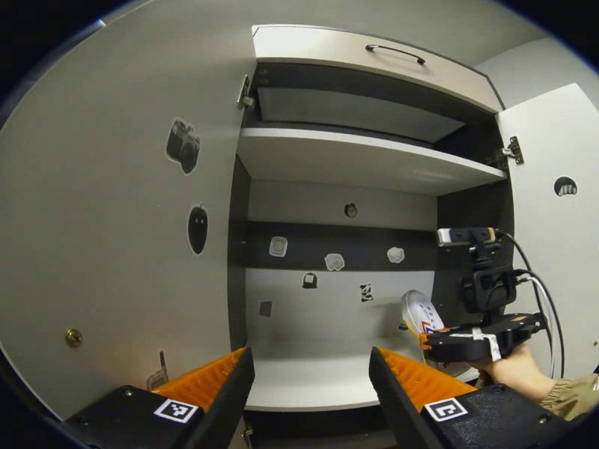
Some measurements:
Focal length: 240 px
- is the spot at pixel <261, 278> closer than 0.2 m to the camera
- no
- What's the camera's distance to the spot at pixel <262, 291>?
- roughly 0.565 m
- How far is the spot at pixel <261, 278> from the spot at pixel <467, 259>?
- roughly 0.482 m
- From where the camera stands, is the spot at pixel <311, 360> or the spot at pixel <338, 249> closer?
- the spot at pixel <311, 360>
